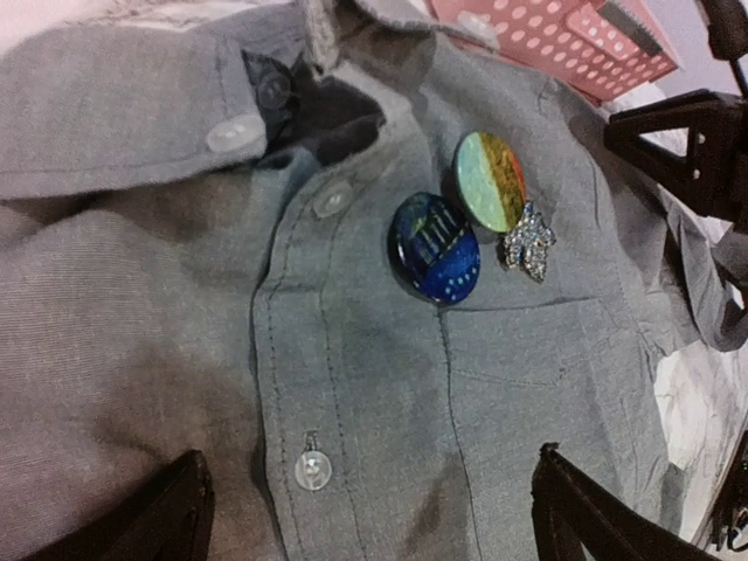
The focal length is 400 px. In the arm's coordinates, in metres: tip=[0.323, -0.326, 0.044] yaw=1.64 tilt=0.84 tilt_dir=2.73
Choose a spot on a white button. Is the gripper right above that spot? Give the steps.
White button: at (312, 466)
Going straight down, the gripper lands at: (347, 470)
Error right in the image: about -0.011 m
Error up in the image: about 0.002 m
Image right, in the arm's axes = (cos(yaw), sin(yaw)) = (cos(1.64), sin(1.64)) = (-0.069, 0.998)
Image up, in the arm's axes = (-sin(yaw), cos(yaw)) = (-0.998, -0.069)
Move = error right * image right + error up * image up = -0.011 * (-0.069, 0.998) + 0.002 * (-0.998, -0.069) = (-0.001, -0.011) m
New position = tip + move = (0.323, -0.326) + (-0.001, -0.011) = (0.322, -0.337) m
Length of the move = sqrt((-0.001)^2 + (-0.011)^2) = 0.011 m
Lined up (within 0.02 m)? 0.011 < 0.02, so yes
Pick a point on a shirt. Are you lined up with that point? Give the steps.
Shirt: at (203, 297)
Going straight down, the gripper lands at: (347, 470)
Error right in the image: about -0.043 m
Error up in the image: about 0.047 m
Image right, in the arm's axes = (cos(yaw), sin(yaw)) = (cos(1.64), sin(1.64)) = (-0.069, 0.998)
Image up, in the arm's axes = (-sin(yaw), cos(yaw)) = (-0.998, -0.069)
Move = error right * image right + error up * image up = -0.043 * (-0.069, 0.998) + 0.047 * (-0.998, -0.069) = (-0.044, -0.046) m
New position = tip + move = (0.323, -0.326) + (-0.044, -0.046) = (0.279, -0.372) m
Length of the move = sqrt((-0.044)^2 + (-0.046)^2) = 0.064 m
Lined up (within 0.02 m)? 0.064 >= 0.02, so no
